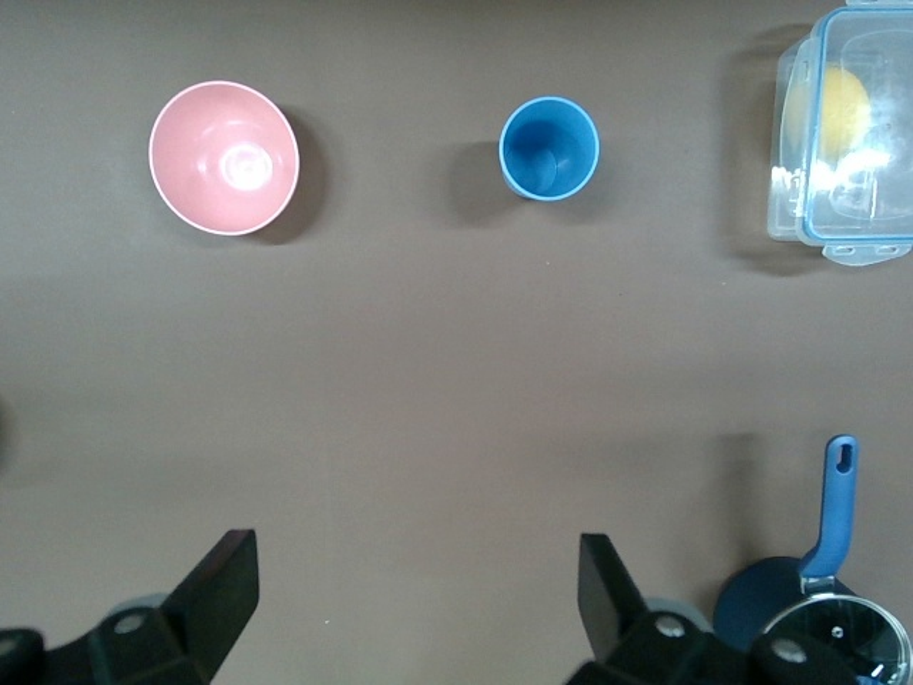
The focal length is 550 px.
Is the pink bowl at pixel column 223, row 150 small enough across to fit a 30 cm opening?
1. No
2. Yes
2
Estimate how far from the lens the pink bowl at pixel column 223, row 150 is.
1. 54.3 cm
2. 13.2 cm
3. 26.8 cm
1
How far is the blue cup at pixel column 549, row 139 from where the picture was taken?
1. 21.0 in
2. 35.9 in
1
